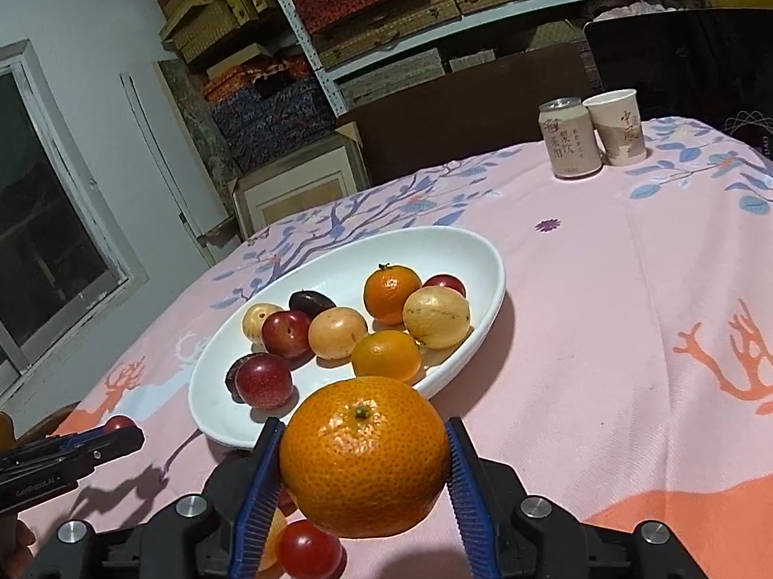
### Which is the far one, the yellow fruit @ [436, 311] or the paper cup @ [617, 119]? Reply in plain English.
The paper cup sits farther back.

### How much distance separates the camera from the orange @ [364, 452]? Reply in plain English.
Approximately 9.7 centimeters.

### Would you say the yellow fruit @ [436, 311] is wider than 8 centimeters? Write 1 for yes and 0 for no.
0

